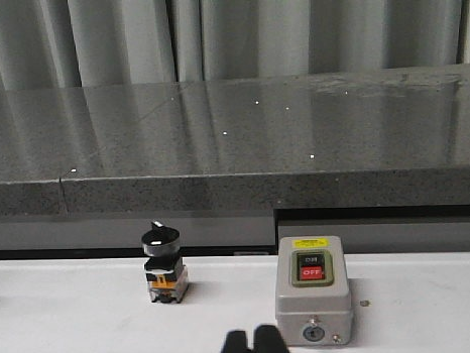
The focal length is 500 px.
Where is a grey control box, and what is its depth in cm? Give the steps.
Pixel: (315, 317)
Endpoints: (276, 290), (349, 290)
Span in pixels = 349 - 276 = 73 px
Physical span ≈ 5.5 cm
Depth = focal length * physical span / span in pixels = 500 * 5.5 / 73 = 37.7 cm
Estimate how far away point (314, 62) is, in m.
1.09
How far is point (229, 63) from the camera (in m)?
1.10
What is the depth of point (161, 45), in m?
1.06
